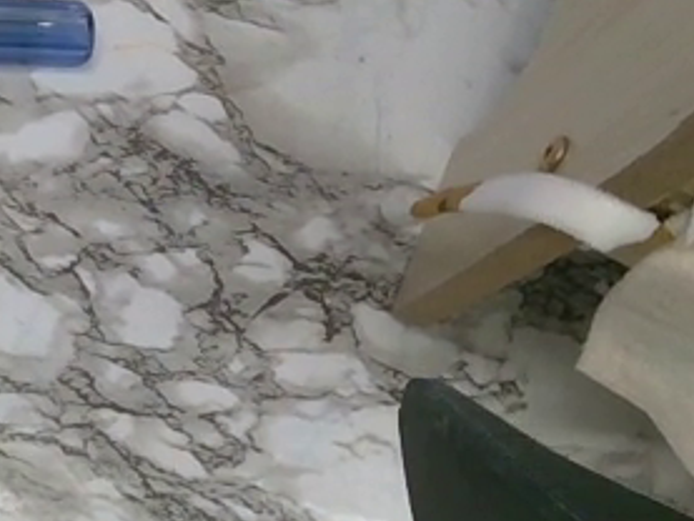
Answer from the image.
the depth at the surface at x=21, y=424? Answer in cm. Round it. 30 cm
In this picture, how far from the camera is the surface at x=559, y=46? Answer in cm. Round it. 31 cm
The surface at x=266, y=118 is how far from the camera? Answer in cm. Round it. 36 cm
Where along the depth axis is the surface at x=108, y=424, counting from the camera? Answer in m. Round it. 0.31 m
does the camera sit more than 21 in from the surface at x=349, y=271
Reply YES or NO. NO
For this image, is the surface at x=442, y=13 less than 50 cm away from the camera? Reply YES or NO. YES
